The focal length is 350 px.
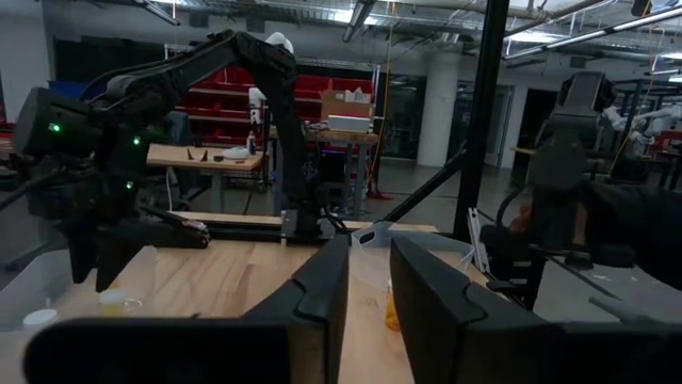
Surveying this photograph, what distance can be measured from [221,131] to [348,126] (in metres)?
1.68

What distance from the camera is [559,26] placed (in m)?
4.53

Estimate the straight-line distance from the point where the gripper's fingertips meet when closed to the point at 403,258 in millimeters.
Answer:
20

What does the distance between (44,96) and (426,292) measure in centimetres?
46.3

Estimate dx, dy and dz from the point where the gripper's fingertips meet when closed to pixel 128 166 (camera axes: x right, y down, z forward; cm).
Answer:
(-27.5, -5.4, 31.2)

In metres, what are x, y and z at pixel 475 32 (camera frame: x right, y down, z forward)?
(1.818, -2.234, 4.708)

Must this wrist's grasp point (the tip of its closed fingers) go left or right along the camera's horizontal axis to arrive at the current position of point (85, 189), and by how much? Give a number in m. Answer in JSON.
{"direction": "left", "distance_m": 0.300}

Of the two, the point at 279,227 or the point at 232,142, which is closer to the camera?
the point at 279,227

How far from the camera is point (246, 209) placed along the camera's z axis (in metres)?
3.02

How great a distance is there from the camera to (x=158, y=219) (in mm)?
708

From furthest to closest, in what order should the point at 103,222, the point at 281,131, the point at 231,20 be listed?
the point at 231,20
the point at 281,131
the point at 103,222

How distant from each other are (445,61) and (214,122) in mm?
3377

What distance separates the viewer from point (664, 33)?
4.55 metres

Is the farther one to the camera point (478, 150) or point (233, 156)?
point (233, 156)

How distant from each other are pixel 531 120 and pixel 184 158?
15.705 ft

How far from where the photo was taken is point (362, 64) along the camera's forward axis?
190.05 inches

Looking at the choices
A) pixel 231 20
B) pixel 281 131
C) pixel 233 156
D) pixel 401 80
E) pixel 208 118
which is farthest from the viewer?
pixel 401 80

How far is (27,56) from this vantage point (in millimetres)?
3711

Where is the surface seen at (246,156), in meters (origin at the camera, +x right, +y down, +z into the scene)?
(-0.638, -0.256, 2.270)

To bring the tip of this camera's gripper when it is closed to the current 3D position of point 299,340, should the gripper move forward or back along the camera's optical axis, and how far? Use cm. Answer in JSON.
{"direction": "back", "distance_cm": 7.3}

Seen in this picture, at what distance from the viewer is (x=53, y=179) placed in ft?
1.20

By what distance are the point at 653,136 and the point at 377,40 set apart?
3.44 meters

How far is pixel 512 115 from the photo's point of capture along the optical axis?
498.2 cm

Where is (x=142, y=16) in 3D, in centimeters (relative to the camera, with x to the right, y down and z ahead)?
(-248.2, -220.0, 420.6)

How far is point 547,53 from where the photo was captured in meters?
4.86

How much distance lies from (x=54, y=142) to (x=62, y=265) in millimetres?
231

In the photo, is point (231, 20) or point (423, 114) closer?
point (231, 20)
